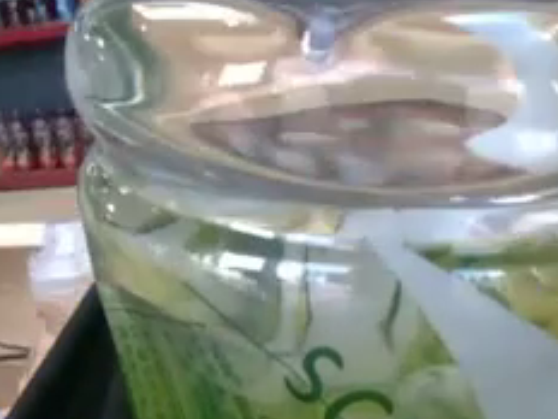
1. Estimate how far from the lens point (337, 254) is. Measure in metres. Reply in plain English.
The distance from the camera to point (337, 254) is 0.070 m.
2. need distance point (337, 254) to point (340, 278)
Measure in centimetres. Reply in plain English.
The segment joining point (337, 254) and point (340, 278) has a length of 0.2 cm.
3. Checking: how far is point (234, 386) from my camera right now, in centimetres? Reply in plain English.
The estimated depth of point (234, 386) from the camera is 7.6 cm.
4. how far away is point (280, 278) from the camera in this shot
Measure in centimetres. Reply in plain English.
The distance from the camera to point (280, 278) is 7.1 cm.
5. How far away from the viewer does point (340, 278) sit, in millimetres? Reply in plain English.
Seen from the camera, point (340, 278) lies at a depth of 70 mm.
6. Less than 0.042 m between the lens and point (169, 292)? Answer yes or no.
No
